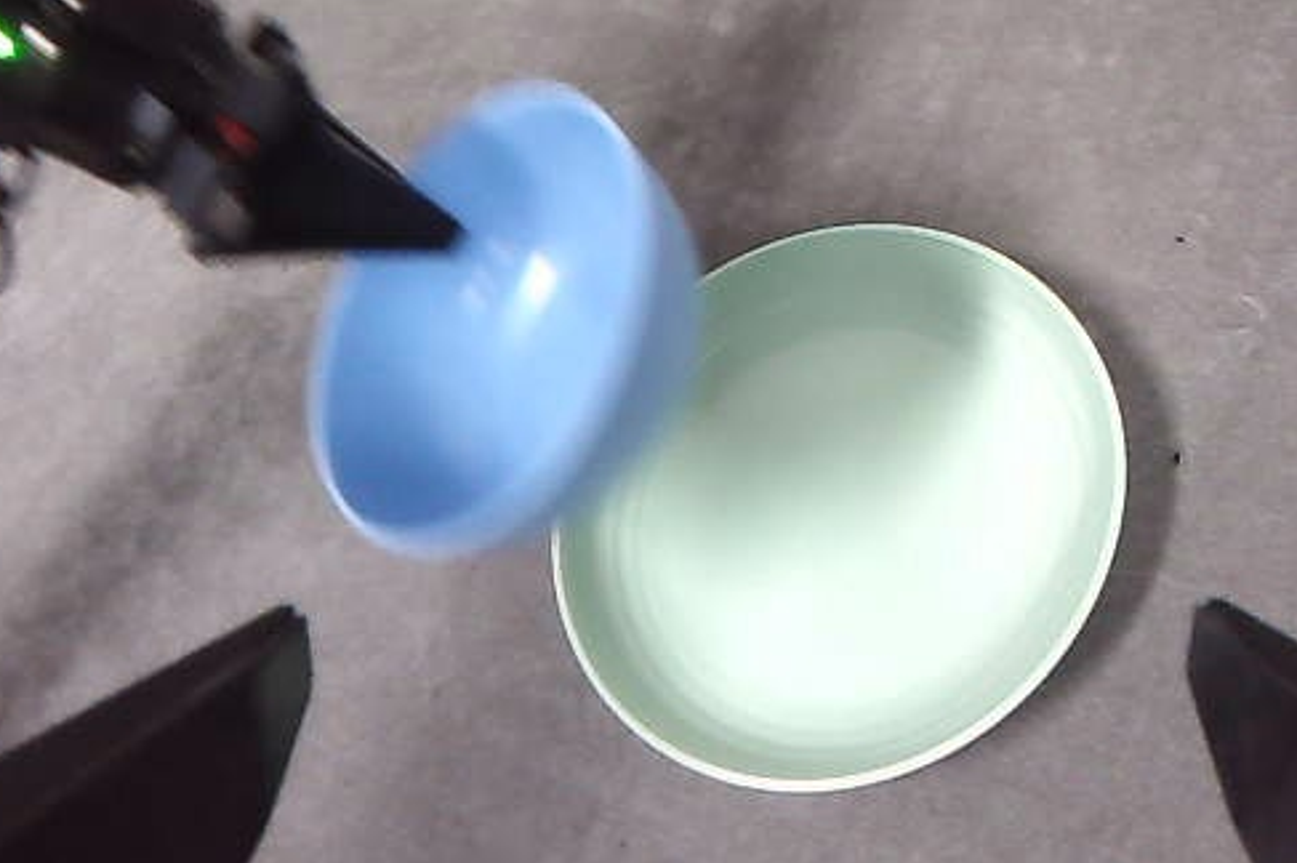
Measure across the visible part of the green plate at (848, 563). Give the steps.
Actual span ~ 19.3 cm
Edges: (705, 774), (1006, 259)
Span in the image = sqrt((1006 - 705)**2 + (774 - 259)**2) = 597 px
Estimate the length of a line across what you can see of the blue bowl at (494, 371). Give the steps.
Actual span ~ 14.4 cm
Edges: (365, 533), (637, 152)
Span in the image = sqrt((637 - 365)**2 + (533 - 152)**2) = 468 px
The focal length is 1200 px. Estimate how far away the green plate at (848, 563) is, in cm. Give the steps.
Depth = focal length * actual span / span in the image = 1200 * 19.3 / 597 = 38.8 cm
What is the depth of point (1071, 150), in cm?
44.8
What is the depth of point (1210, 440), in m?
0.378
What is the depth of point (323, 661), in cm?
47.0
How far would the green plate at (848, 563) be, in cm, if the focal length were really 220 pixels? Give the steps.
Depth = focal length * actual span / span in the image = 220 * 19.3 / 597 = 7.1 cm
